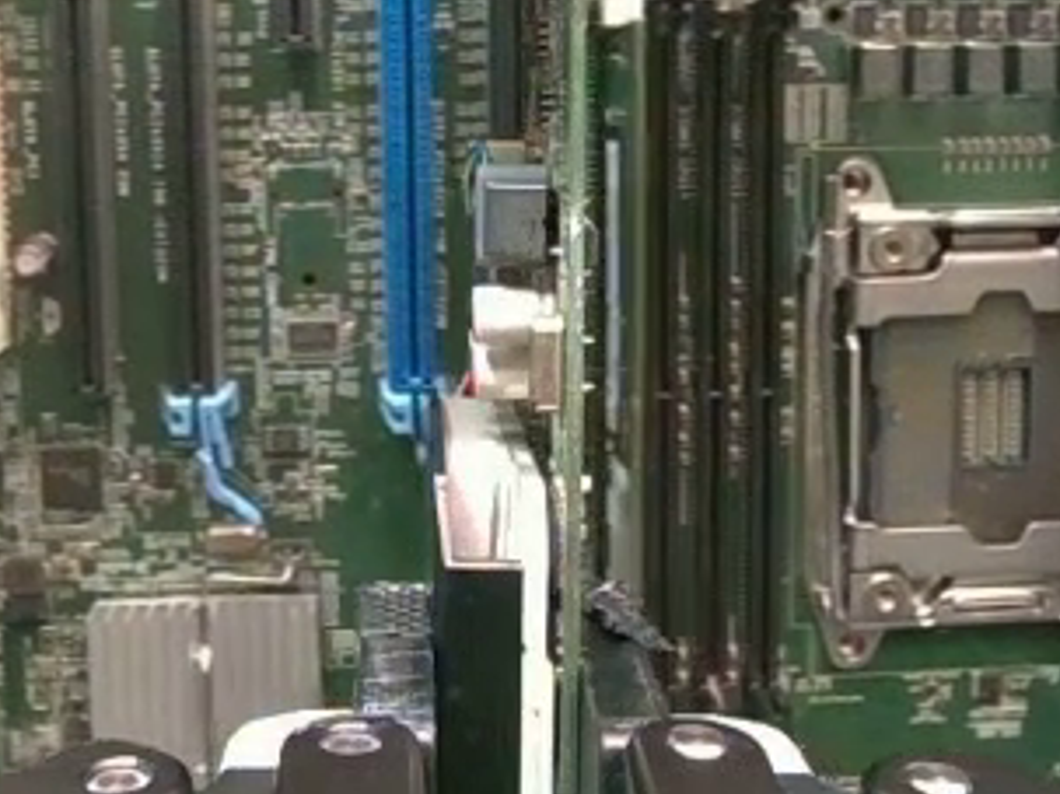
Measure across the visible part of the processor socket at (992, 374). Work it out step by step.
Actual span: about 8.3 cm
Edge pixels: (989, 211), (999, 624)
Span in pixels = sqrt((999 - 989)^2 + (624 - 211)^2) = 413 px
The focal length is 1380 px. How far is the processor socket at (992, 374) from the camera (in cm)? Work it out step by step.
Depth = focal length * actual span / span in pixels = 1380 * 8.3 / 413 = 27.7 cm
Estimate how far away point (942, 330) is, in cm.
27.0
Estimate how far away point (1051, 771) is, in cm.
28.3
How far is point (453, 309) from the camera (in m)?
0.265
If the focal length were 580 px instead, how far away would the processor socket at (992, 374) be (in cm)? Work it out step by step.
Depth = focal length * actual span / span in pixels = 580 * 8.3 / 413 = 11.7 cm
